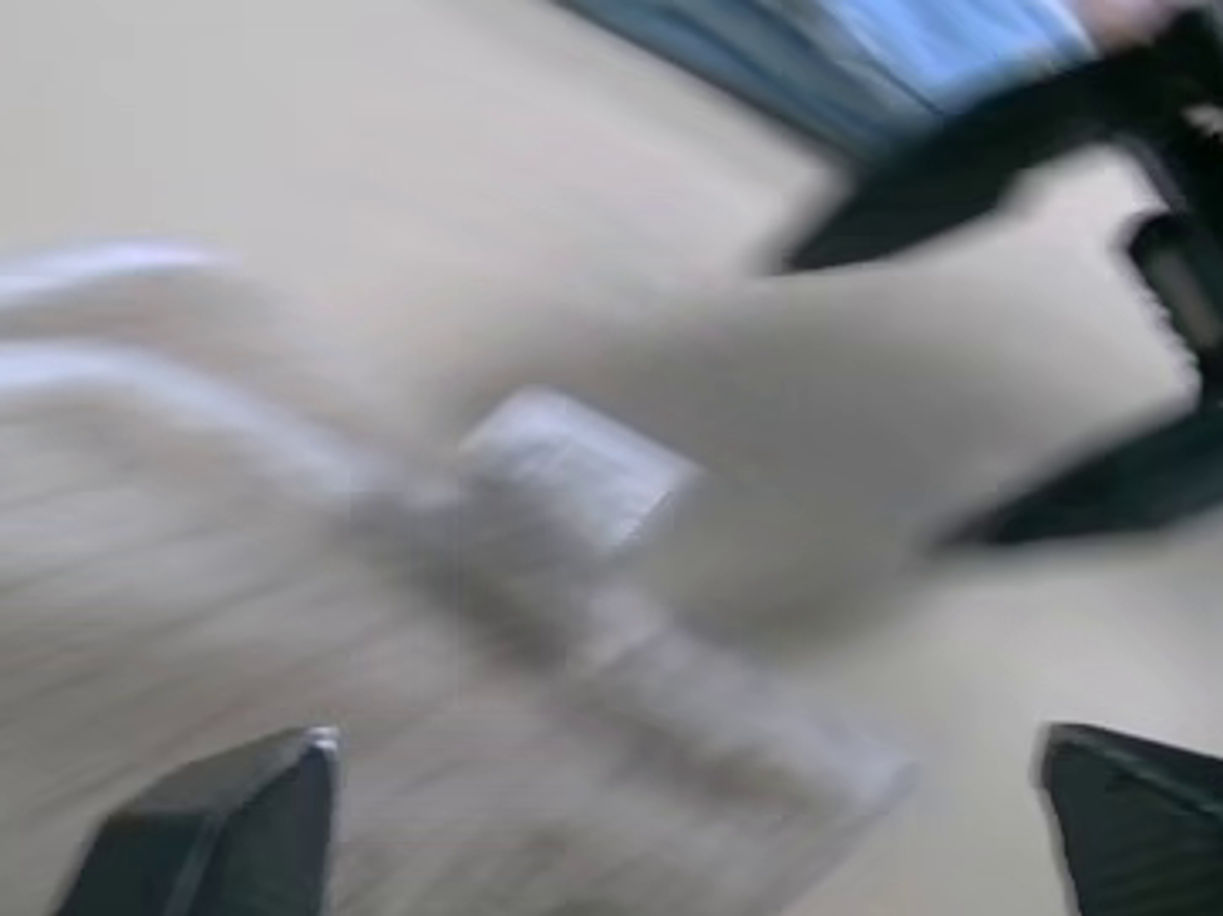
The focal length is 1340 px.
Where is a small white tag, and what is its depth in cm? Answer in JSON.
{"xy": [608, 476], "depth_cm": 24.5}
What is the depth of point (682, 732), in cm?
21.2
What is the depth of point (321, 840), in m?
0.102
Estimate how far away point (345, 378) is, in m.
0.240
